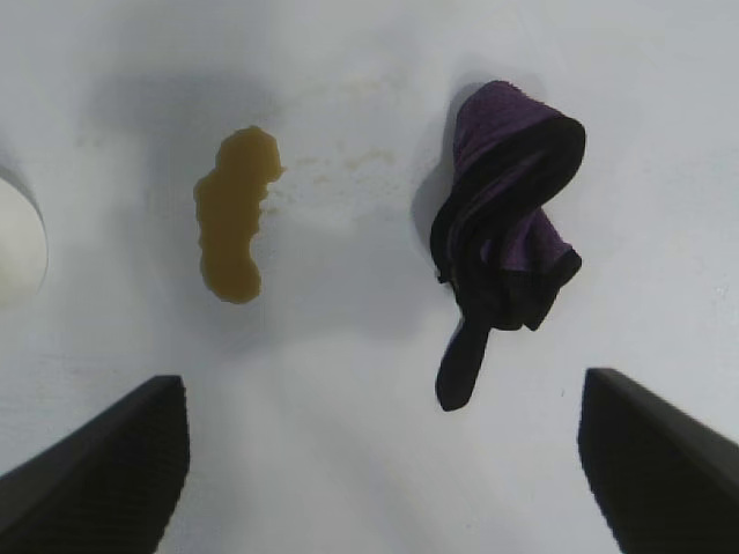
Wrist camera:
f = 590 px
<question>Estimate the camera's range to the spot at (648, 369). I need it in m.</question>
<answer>Its depth is about 0.256 m.</answer>
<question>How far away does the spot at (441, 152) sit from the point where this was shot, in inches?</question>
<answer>10.7 in.</answer>
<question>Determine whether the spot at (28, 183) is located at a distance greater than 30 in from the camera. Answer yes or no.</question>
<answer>no</answer>
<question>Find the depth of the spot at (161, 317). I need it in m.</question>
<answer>Maybe 0.310 m.</answer>
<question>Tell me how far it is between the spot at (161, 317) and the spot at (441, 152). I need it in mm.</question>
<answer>It comes to 166 mm.</answer>
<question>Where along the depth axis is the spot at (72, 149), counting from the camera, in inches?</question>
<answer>Looks like 12.5 in.</answer>
